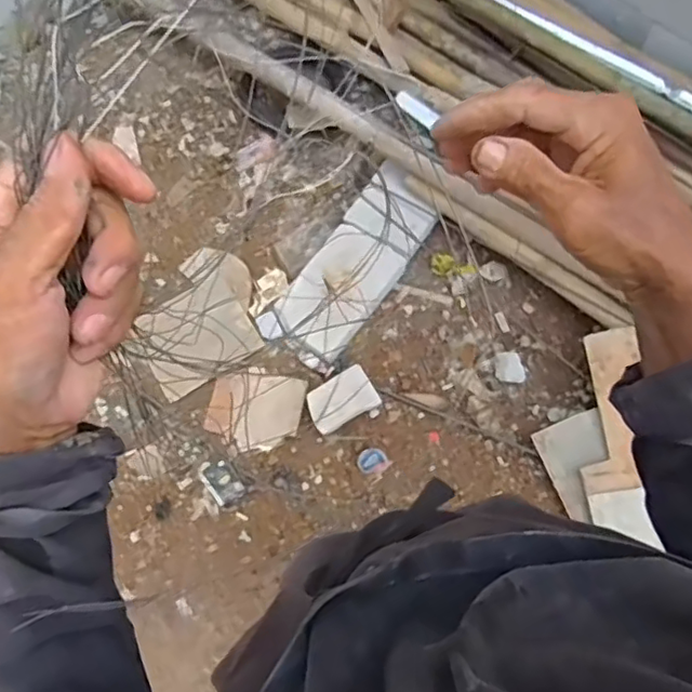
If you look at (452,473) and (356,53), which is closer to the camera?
(452,473)

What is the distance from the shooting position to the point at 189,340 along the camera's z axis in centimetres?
161.3

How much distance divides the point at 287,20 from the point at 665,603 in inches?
76.09

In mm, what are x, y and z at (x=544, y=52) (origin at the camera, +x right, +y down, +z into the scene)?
(500, -731, 1655)

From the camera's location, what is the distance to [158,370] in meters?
1.586

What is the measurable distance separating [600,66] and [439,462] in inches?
41.77

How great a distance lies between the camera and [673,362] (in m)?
0.385

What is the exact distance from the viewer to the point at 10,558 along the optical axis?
0.290m

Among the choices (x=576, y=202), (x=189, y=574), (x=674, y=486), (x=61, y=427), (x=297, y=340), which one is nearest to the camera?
(x=61, y=427)

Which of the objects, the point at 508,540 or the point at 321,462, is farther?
the point at 321,462

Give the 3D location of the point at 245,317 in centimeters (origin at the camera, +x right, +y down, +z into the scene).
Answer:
(-26.0, -6.7, 162.3)

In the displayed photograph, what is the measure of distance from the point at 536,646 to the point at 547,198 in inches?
9.08

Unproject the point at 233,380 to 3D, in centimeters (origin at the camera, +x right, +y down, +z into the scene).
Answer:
(-29.0, 9.4, 158.9)

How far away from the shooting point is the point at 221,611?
1.426 m

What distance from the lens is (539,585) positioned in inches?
10.91

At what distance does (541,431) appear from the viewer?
1478mm

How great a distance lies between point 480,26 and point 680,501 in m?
1.642

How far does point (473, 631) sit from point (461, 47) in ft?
5.952

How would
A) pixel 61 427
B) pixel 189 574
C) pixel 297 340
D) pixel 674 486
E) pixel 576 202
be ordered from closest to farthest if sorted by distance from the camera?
pixel 61 427
pixel 576 202
pixel 674 486
pixel 189 574
pixel 297 340

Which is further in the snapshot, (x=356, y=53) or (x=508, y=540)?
(x=356, y=53)

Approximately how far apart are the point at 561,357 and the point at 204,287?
0.935 m

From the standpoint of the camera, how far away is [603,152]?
34.5 centimetres

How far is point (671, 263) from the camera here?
35.0 centimetres
